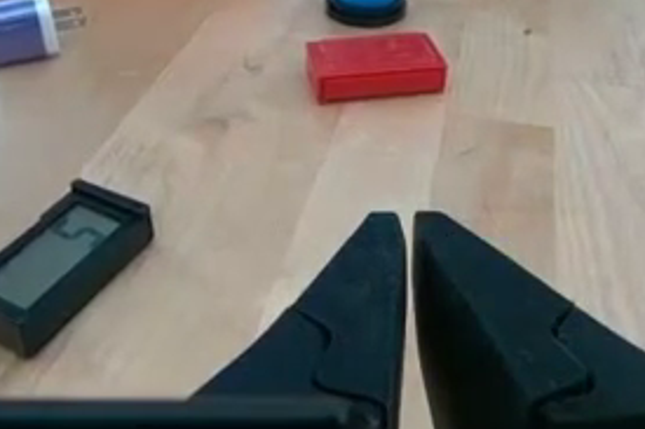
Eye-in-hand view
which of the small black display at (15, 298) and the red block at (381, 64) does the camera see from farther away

The red block.

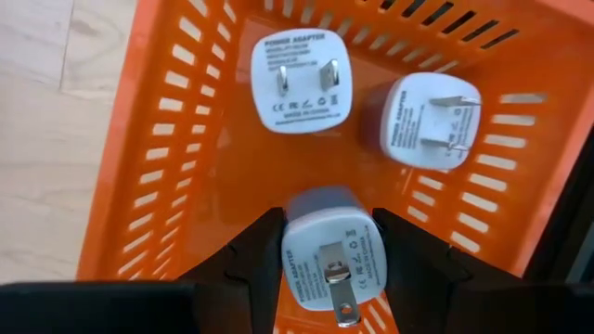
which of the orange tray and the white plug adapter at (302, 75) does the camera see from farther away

The orange tray.

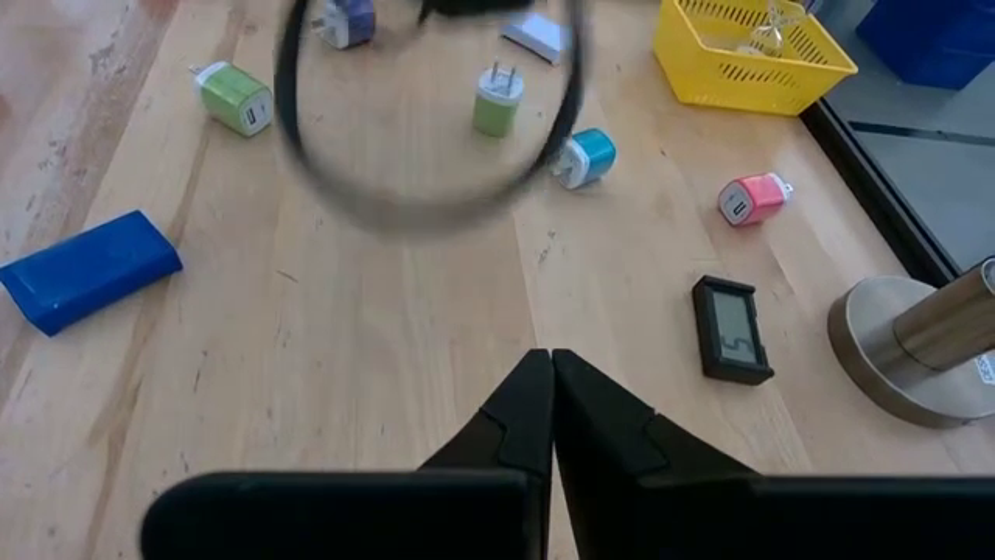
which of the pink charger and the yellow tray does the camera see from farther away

The yellow tray.

